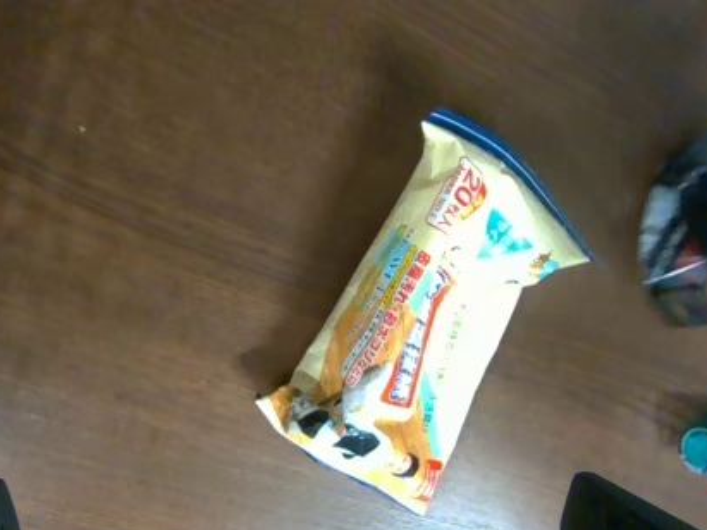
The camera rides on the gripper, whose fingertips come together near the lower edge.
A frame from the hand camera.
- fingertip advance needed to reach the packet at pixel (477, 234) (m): 0.224
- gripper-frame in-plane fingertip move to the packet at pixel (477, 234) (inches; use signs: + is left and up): [-4.0, -1.0]
